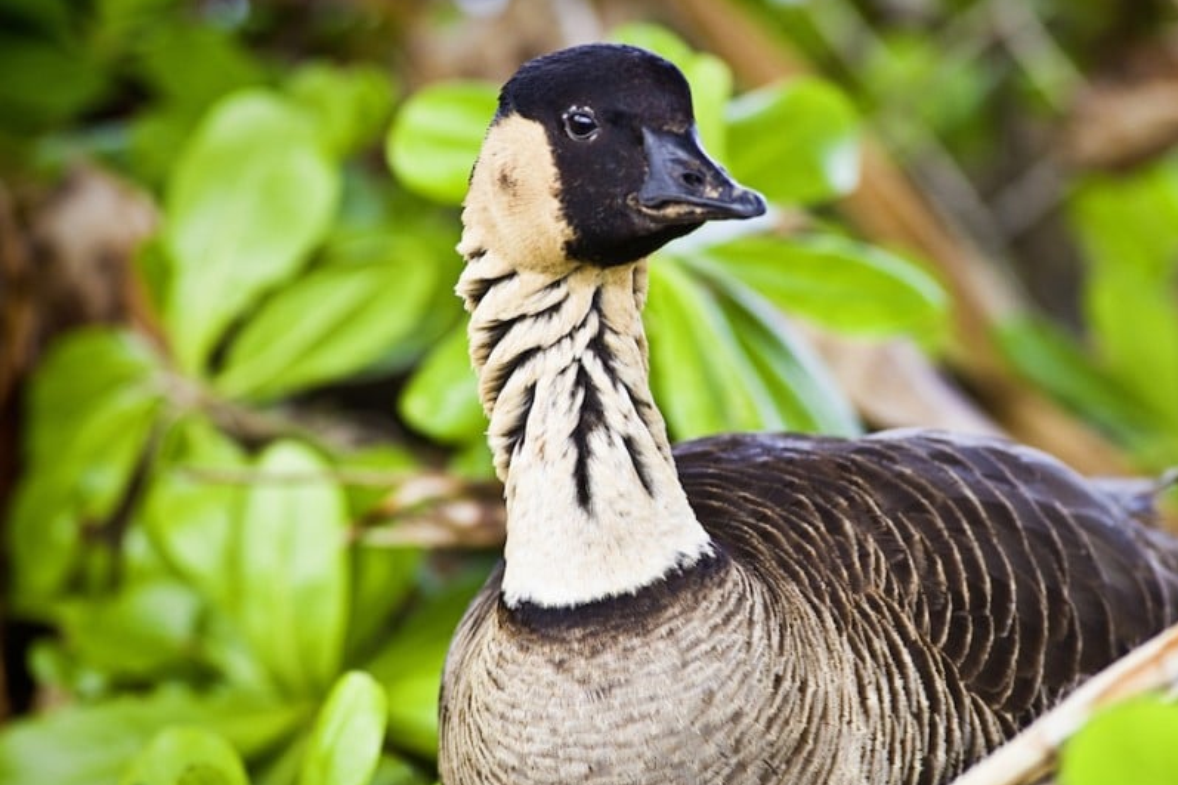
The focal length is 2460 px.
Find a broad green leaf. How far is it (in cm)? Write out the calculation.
Position in the image: (241, 215)
Opposite edges: (184, 362), (287, 99)
Span in the image = √((287 − 184)² + (362 − 99)²) = 282 px
Actual span ≈ 11.0 cm
Depth = focal length × actual span / span in the image = 2460 × 11.0 / 282 = 96.0 cm
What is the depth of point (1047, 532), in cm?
74.3
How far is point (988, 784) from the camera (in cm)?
57.7
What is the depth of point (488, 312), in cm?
65.5
